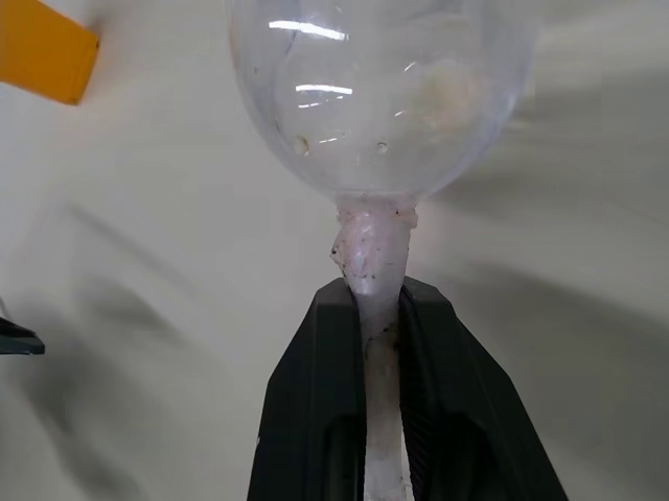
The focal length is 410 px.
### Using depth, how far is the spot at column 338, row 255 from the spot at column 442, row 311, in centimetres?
2.5

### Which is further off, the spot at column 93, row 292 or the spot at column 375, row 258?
spot at column 93, row 292

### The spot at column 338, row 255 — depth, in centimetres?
8.9

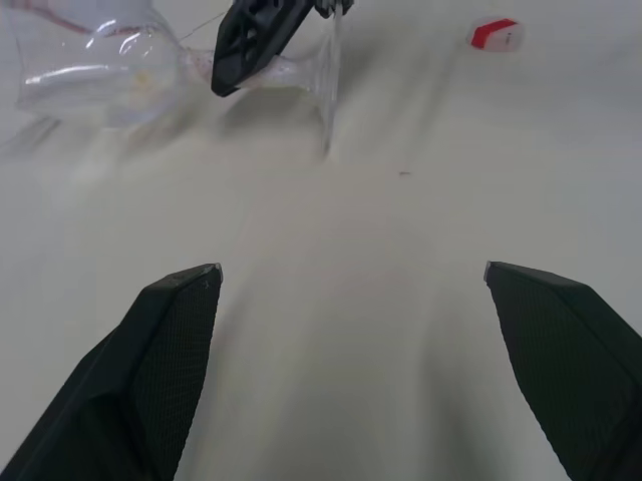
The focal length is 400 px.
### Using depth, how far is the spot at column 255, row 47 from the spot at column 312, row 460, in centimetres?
20.6

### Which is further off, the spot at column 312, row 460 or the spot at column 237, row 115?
spot at column 237, row 115

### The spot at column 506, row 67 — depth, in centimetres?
29.0

